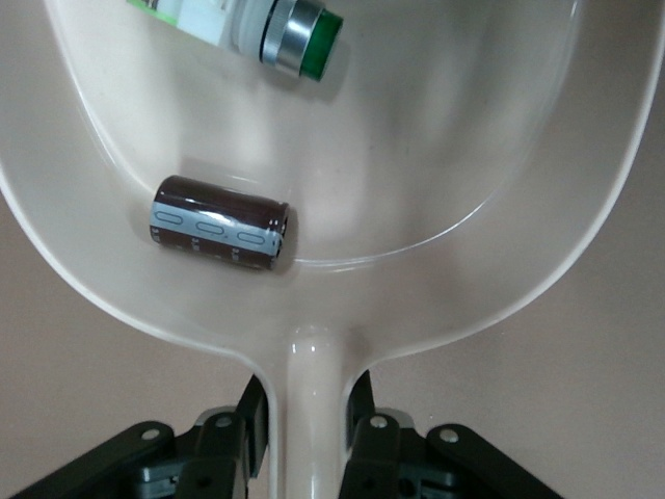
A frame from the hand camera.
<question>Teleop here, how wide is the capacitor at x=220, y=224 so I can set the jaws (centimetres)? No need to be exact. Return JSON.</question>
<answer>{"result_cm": 3}</answer>
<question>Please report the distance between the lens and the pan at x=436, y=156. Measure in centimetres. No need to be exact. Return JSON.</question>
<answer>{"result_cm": 19}</answer>
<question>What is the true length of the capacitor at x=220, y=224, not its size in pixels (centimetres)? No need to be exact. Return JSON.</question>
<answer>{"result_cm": 6}</answer>
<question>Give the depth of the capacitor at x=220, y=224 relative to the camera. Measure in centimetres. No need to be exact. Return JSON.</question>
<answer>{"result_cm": 18}</answer>
